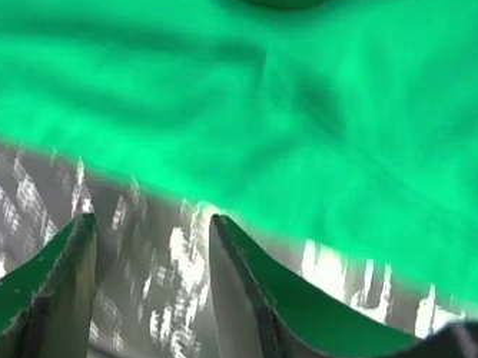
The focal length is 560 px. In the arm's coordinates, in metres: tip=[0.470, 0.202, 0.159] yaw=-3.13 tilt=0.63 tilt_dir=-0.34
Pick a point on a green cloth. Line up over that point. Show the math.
Green cloth: pixel (354, 57)
Going straight down, the gripper lands at: (334, 31)
Gap right in the image: about 0.010 m
Gap up in the image: about -0.010 m
Image right, in the arm's axes = (cos(yaw), sin(yaw)) = (cos(-3.13), sin(-3.13)) = (-1.000, -0.012)
Image up, in the arm's axes = (-sin(yaw), cos(yaw)) = (0.012, -1.000)
Move = gap right * image right + gap up * image up = 0.010 * (-1.000, -0.012) + (-0.010) * (0.012, -1.000) = (-0.010, 0.010) m
New position = tip + move = (0.470, 0.202) + (-0.010, 0.010) = (0.460, 0.212) m
Length of the move = sqrt((-0.010)^2 + 0.010^2) = 0.014 m
Already lined up (within 0.02 m)? 0.014 < 0.02, so yes
